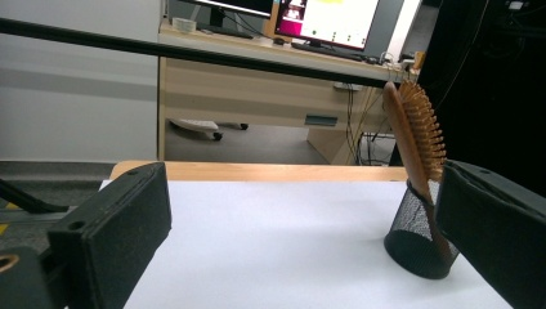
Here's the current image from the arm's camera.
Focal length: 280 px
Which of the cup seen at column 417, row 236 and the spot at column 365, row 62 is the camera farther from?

Between the spot at column 365, row 62 and the cup seen at column 417, row 236, the one that lies farther from the camera is the spot at column 365, row 62.

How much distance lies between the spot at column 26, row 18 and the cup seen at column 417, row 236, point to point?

Going straight from the spot at column 26, row 18 to the cup seen at column 417, row 236 covers 147.2 centimeters.

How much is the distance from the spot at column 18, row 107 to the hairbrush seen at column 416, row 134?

A string stretched from the spot at column 18, row 107 to the hairbrush seen at column 416, row 134 would measure 152.4 centimeters.

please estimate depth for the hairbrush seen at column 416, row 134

Seen from the camera, the hairbrush seen at column 416, row 134 lies at a depth of 28.7 centimeters.

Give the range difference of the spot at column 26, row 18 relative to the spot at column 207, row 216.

The additional distance from the camera to the spot at column 26, row 18, beyond the spot at column 207, row 216, is 70.4 centimeters.

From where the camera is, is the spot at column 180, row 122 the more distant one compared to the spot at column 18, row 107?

Yes.

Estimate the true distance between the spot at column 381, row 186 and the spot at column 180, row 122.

The estimated distance from the spot at column 180, row 122 to the spot at column 381, row 186 is 168.3 centimeters.

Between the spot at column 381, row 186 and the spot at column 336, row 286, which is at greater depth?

Of the pair the spot at column 381, row 186 and the spot at column 336, row 286, the one farther out is the spot at column 381, row 186.

